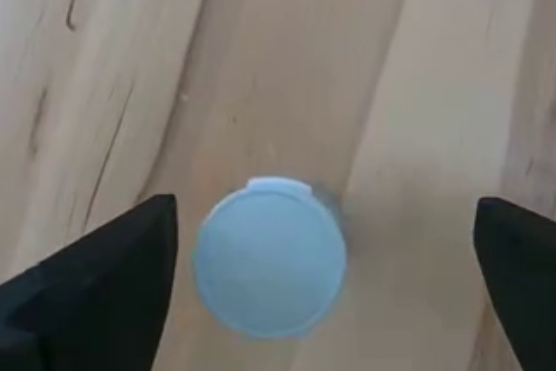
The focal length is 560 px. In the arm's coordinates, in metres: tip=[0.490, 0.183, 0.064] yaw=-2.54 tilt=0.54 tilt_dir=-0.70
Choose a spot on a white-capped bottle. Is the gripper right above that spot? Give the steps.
White-capped bottle: pixel (272, 257)
Where the gripper would land: (330, 219)
Error right in the picture ≈ -0.009 m
Error up in the picture ≈ -0.006 m
Picture right, in the arm's axes = (cos(yaw), sin(yaw)) = (cos(-2.54), sin(-2.54)) = (-0.824, -0.566)
Picture up, in the arm's axes = (-sin(yaw), cos(yaw)) = (0.566, -0.824)
Move = error right × picture right + error up × picture up = -0.009 × (-0.824, -0.566) + (-0.006) × (0.566, -0.824) = (0.004, 0.010) m
Target = tip + move = (0.490, 0.183) + (0.004, 0.010) = (0.494, 0.193) m
Distance to move = √(0.004² + 0.010²) = 0.011 m
Lined up (within 0.02 m)? 0.011 < 0.02, so yes
